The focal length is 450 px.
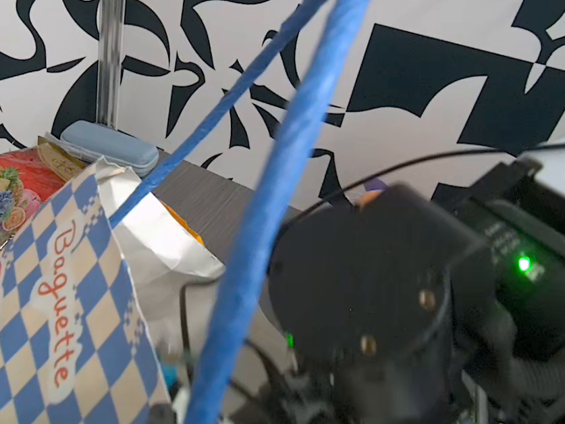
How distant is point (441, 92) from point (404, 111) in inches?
2.17

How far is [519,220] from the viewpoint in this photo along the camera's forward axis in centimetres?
22.4

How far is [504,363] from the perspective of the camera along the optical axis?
207mm

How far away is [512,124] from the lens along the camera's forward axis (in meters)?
0.715

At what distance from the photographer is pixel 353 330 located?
148 mm

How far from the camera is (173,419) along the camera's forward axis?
0.086 meters

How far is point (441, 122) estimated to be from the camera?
0.739 meters

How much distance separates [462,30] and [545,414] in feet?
1.900

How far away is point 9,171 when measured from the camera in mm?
541

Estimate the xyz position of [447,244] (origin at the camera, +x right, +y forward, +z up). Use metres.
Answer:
(0.048, 0.156, -0.009)

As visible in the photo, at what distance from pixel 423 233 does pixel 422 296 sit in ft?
0.065

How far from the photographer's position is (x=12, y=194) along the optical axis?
52.0cm

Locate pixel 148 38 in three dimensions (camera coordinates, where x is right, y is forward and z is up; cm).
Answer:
(-25.8, 81.8, 31.4)

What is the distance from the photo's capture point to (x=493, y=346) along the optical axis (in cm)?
20.4

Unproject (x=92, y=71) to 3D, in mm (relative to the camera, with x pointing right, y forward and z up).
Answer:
(-381, 837, 266)

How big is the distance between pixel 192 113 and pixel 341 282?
757mm

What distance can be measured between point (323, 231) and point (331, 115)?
636mm
